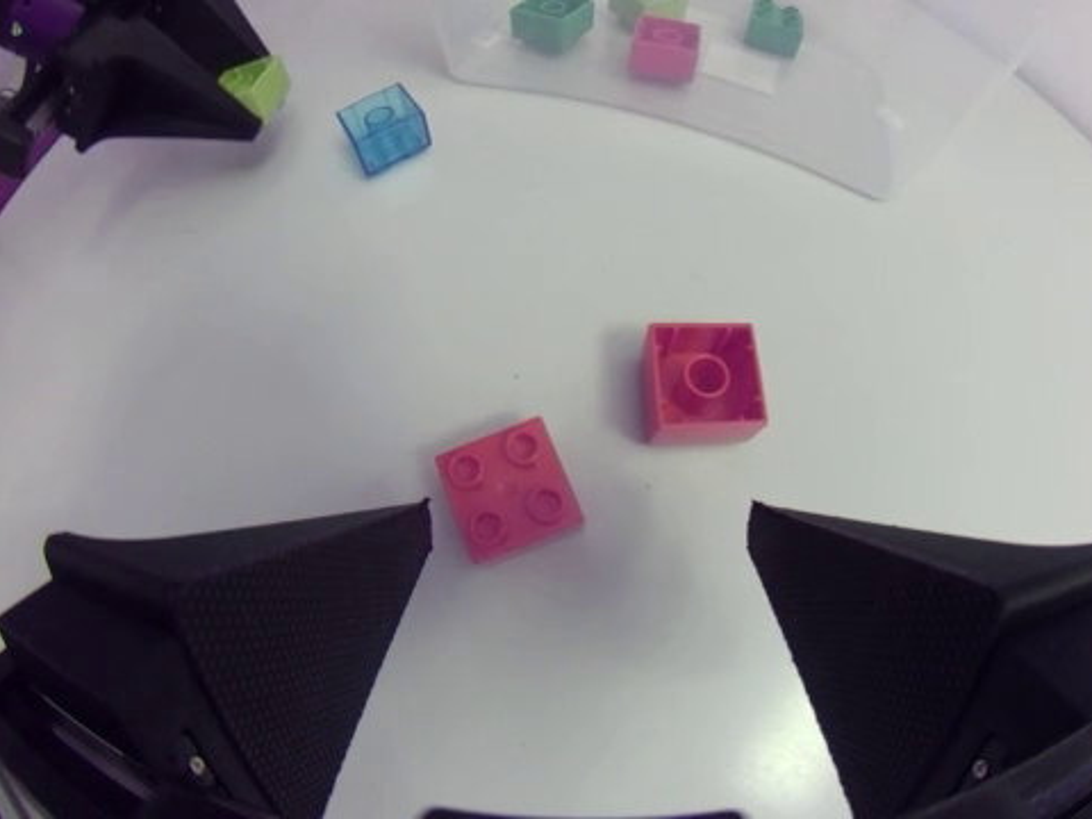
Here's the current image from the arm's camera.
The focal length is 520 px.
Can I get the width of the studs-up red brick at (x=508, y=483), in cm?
3.2 centimeters
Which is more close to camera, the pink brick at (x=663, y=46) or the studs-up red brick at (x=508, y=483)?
the studs-up red brick
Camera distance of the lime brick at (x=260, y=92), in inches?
6.0 inches
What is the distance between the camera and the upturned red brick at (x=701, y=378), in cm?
15.0 centimeters
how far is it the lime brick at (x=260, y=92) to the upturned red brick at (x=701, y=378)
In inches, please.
8.0 inches
